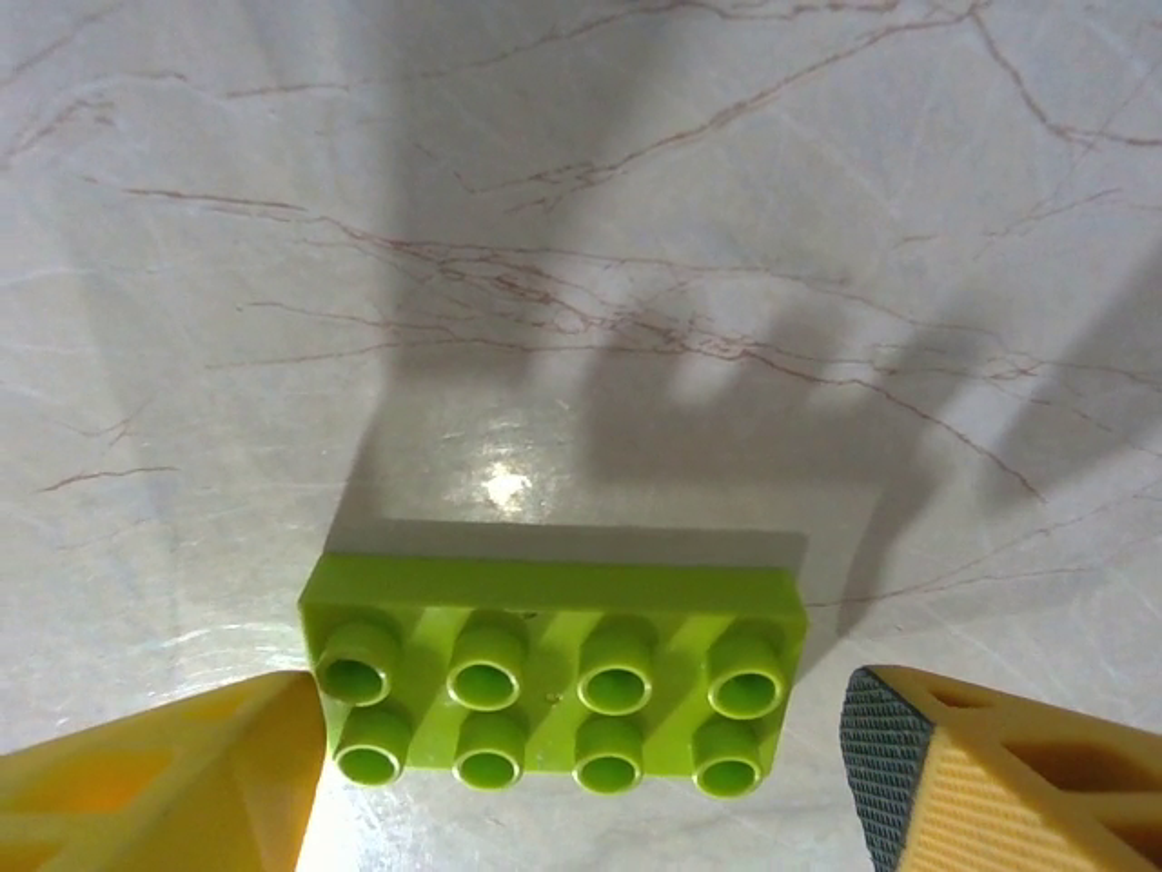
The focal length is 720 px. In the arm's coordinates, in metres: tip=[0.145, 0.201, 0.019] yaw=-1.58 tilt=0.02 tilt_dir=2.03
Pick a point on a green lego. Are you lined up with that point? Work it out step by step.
Green lego: at (491, 671)
Spot straight below the gripper: (584, 707)
Gap right in the picture ≈ -0.012 m
Gap up in the picture ≈ 0.007 m
Picture right, in the arm's axes = (cos(yaw), sin(yaw)) = (cos(-1.58), sin(-1.58)) = (-0.009, -1.000)
Picture up, in the arm's axes = (-sin(yaw), cos(yaw)) = (1.000, -0.009)
Move = gap right × picture right + gap up × picture up = -0.012 × (-0.009, -1.000) + 0.007 × (1.000, -0.009) = (0.007, 0.012) m
New position = tip + move = (0.145, 0.201) + (0.007, 0.012) = (0.152, 0.213) m
Length of the move = √(0.007² + 0.012²) = 0.014 m
Lined up (within 0.02 m)? 0.014 < 0.02, so yes
